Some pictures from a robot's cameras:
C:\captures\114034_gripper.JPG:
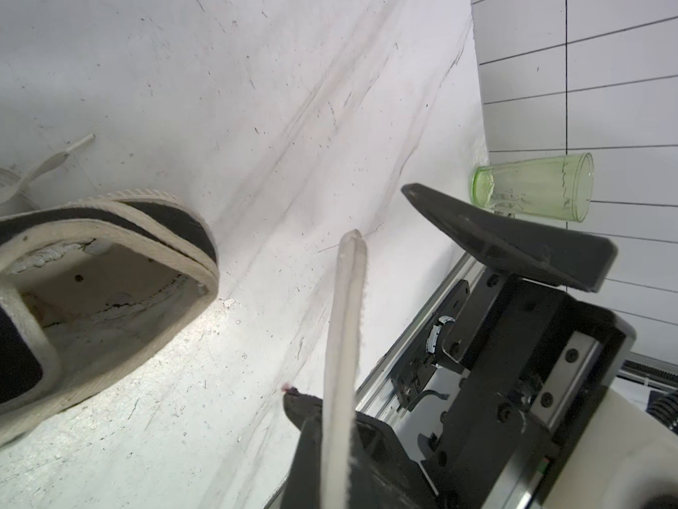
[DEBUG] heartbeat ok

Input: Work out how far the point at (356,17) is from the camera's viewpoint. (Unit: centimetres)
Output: 31.3 centimeters
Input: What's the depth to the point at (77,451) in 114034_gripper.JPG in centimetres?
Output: 20.7 centimeters
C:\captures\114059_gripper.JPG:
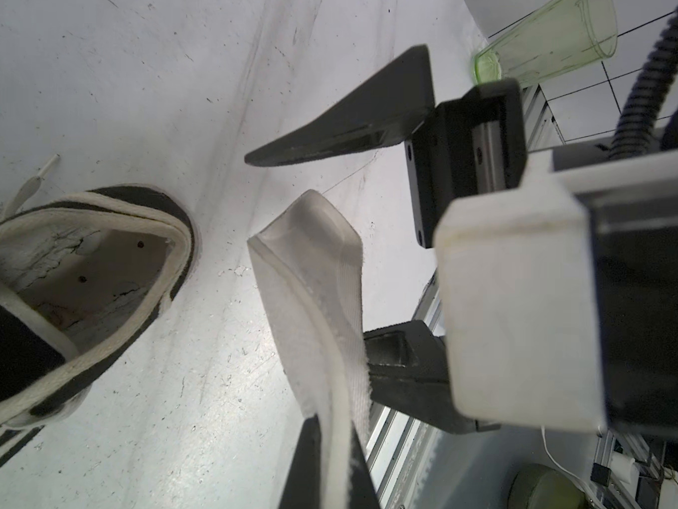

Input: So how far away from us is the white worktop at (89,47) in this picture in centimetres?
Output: 20.9 centimeters
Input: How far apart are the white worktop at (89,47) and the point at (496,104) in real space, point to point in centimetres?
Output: 25.0 centimeters
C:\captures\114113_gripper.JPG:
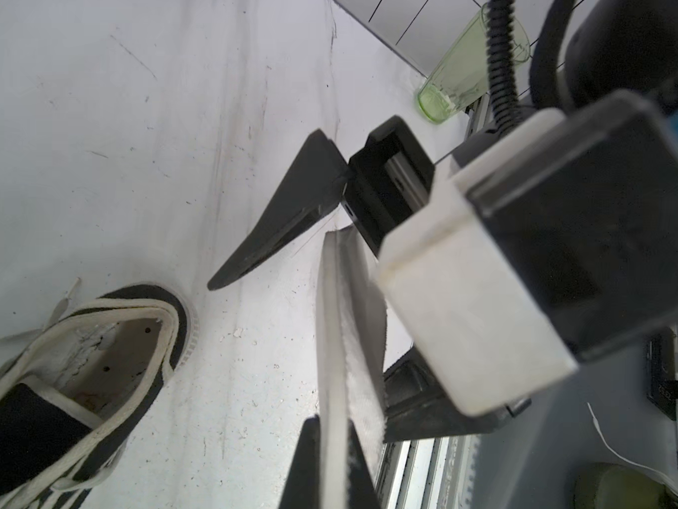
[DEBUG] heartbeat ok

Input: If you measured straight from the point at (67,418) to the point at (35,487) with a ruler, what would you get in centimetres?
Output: 4.2 centimeters
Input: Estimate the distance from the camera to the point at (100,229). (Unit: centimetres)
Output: 27.9 centimeters
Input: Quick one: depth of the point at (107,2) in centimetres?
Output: 32.8 centimeters
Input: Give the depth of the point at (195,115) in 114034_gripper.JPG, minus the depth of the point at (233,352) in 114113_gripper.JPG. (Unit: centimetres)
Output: -8.5 centimeters
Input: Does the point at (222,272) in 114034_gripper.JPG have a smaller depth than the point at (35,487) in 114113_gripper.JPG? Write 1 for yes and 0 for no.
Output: 0
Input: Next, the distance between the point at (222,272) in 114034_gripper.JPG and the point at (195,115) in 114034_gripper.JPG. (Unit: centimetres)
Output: 10.8 centimeters
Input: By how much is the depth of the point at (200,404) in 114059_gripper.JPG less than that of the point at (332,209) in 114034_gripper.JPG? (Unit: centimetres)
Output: 7.6 centimeters
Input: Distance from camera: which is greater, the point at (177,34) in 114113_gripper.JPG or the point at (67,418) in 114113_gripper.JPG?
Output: the point at (177,34) in 114113_gripper.JPG
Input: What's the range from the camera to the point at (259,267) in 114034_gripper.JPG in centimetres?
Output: 27.9 centimeters
